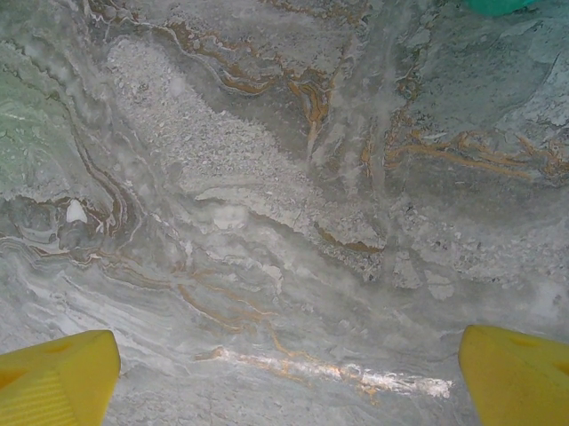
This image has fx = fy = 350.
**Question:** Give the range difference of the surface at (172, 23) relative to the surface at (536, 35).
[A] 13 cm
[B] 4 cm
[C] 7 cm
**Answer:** C

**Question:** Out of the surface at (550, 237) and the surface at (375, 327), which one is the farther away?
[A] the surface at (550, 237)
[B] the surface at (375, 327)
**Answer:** B

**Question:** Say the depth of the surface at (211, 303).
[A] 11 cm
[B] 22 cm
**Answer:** B

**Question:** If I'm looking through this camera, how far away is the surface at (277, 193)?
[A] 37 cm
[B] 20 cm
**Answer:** B

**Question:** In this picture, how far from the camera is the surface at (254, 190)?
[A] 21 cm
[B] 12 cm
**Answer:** A

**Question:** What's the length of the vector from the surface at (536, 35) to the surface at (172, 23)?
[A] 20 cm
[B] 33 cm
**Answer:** A

